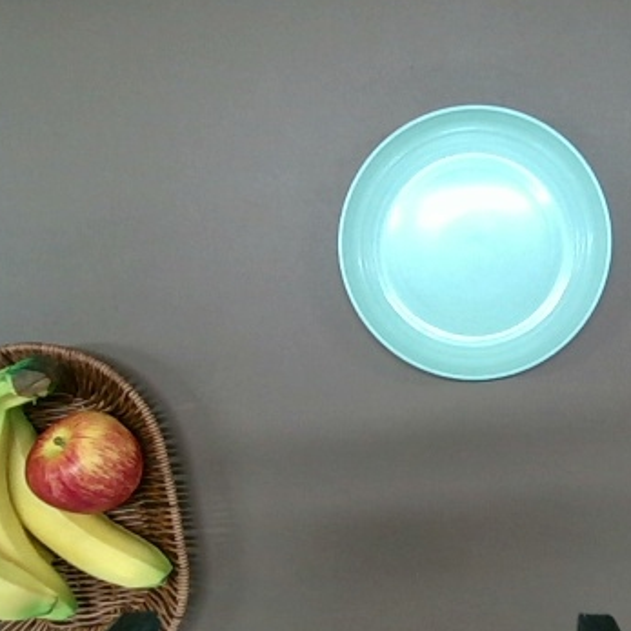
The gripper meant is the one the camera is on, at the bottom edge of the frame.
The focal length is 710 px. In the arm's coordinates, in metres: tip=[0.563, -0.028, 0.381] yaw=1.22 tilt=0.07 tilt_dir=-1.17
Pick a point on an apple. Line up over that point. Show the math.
Apple: at (84, 464)
Spot straight below the gripper: (427, 374)
Error right in the picture ≈ -0.241 m
Error up in the picture ≈ -0.050 m
Picture right, in the arm's axes = (cos(yaw), sin(yaw)) = (cos(1.22), sin(1.22)) = (0.344, 0.939)
Picture up, in the arm's axes = (-sin(yaw), cos(yaw)) = (-0.939, 0.344)
Move = error right × picture right + error up × picture up = -0.241 × (0.344, 0.939) + (-0.050) × (-0.939, 0.344) = (-0.036, -0.243) m
Goal = tip + move = (0.563, -0.028) + (-0.036, -0.243) = (0.527, -0.271) m
Distance to move = √((-0.036)² + (-0.243)²) = 0.246 m
Lined up already (within 0.02 m)? 0.246 ≥ 0.02, so no
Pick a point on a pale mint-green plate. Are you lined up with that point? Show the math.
Pale mint-green plate: at (475, 226)
Spot straight below the gripper: (427, 374)
Error right in the picture ≈ 0.038 m
Error up in the picture ≈ 0.112 m
Picture right, in the arm's axes = (cos(yaw), sin(yaw)) = (cos(1.22), sin(1.22)) = (0.344, 0.939)
Picture up, in the arm's axes = (-sin(yaw), cos(yaw)) = (-0.939, 0.344)
Move = error right × picture right + error up × picture up = 0.038 × (0.344, 0.939) + 0.112 × (-0.939, 0.344) = (-0.092, 0.074) m
Goal = tip + move = (0.563, -0.028) + (-0.092, 0.074) = (0.471, 0.046) m
Distance to move = √((-0.092)² + 0.074²) = 0.118 m
Lined up (within 0.02 m)? 0.118 ≥ 0.02, so no
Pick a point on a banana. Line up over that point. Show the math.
Banana: at (91, 544)
Spot straight below the gripper: (427, 374)
Error right in the picture ≈ -0.253 m
Error up in the picture ≈ -0.117 m
Picture right, in the arm's axes = (cos(yaw), sin(yaw)) = (cos(1.22), sin(1.22)) = (0.344, 0.939)
Picture up, in the arm's axes = (-sin(yaw), cos(yaw)) = (-0.939, 0.344)
Move = error right × picture right + error up × picture up = -0.253 × (0.344, 0.939) + (-0.117) × (-0.939, 0.344) = (0.023, -0.278) m
Goal = tip + move = (0.563, -0.028) + (0.023, -0.278) = (0.586, -0.306) m
Distance to move = √(0.023² + (-0.278)²) = 0.279 m
Lined up already (within 0.02 m)? 0.279 ≥ 0.02, so no
